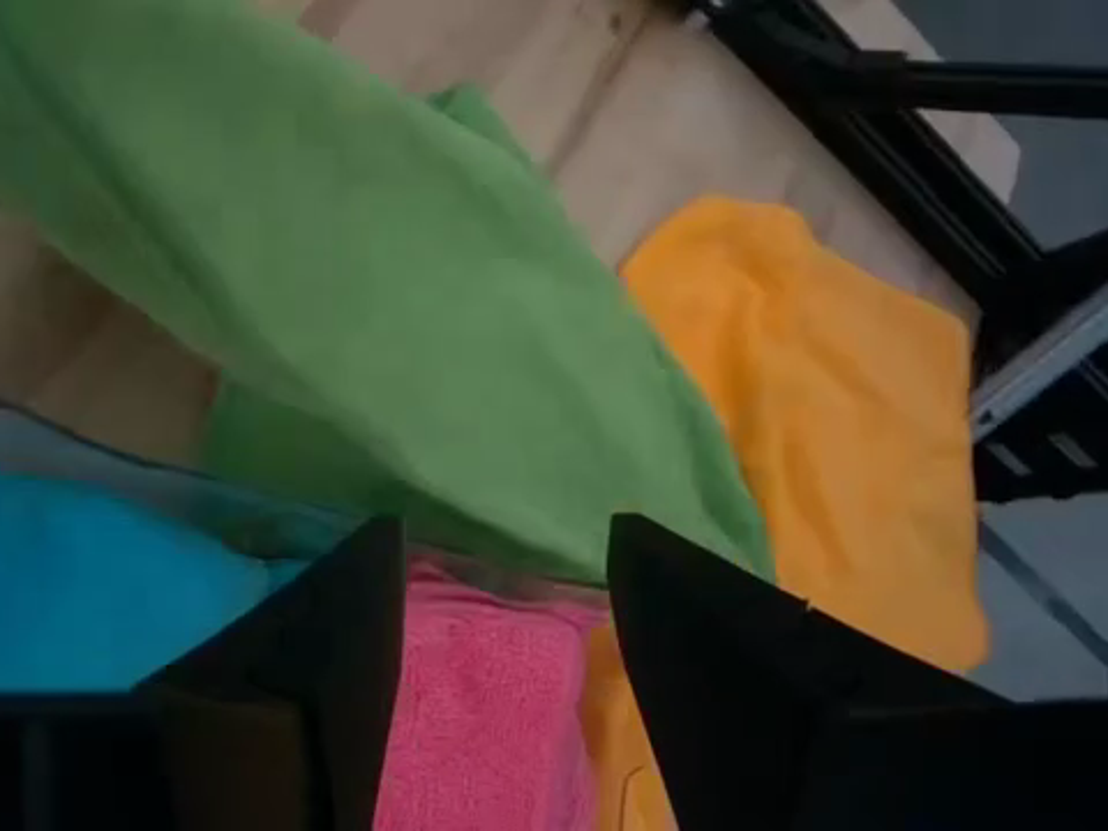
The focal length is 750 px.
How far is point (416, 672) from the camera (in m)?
0.24
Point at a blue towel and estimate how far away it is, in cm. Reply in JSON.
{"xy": [91, 587], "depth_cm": 21.6}
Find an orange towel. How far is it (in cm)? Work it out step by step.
Location: (820, 356)
Opposite edges: (743, 203), (977, 662)
Size in the image = √((977 − 743)² + (662 − 203)²) = 515 px
True size ≈ 30.9 cm
Depth = focal length × true size / size in the image = 750 × 30.9 / 515 = 45.0 cm
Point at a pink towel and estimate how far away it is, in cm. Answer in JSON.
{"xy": [485, 769], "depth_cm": 23.5}
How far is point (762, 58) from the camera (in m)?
0.48
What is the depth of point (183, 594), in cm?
22.7
